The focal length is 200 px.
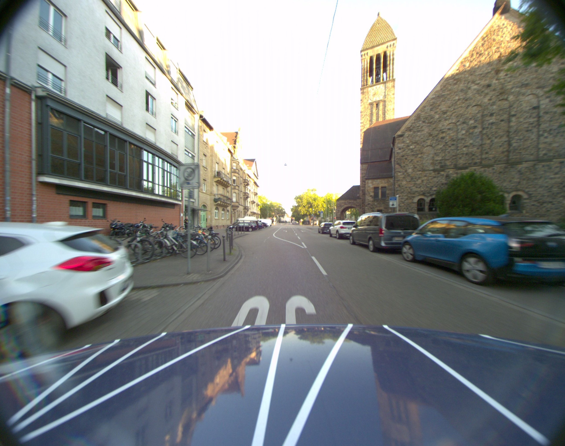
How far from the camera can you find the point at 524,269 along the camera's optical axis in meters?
3.79

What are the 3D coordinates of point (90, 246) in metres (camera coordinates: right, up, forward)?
(-2.98, -0.33, 3.06)

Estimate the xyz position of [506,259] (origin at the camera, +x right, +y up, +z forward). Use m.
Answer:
(4.40, -0.68, 3.91)

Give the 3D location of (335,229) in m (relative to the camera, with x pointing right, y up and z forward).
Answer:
(4.54, -0.38, 17.34)

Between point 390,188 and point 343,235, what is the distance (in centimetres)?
1229

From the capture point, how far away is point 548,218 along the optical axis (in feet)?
54.1

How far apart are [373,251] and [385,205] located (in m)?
17.4

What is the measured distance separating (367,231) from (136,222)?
55.3 ft

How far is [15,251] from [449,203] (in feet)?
77.7

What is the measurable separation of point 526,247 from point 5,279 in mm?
7823

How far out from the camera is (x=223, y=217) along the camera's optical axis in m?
36.2

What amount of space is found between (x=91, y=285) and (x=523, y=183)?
2767cm

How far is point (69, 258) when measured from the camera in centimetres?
250

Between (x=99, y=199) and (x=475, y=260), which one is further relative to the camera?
(x=99, y=199)

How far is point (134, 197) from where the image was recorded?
48.1 ft

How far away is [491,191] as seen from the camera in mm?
16068

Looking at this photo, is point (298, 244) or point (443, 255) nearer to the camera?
point (443, 255)

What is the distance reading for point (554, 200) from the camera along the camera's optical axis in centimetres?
1637

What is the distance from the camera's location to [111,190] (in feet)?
41.3

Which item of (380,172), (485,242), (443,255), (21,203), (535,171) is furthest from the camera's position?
(380,172)

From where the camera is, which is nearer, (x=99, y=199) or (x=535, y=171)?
(x=99, y=199)

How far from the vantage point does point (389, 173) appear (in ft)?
80.0

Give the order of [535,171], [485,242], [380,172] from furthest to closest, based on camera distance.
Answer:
1. [380,172]
2. [535,171]
3. [485,242]
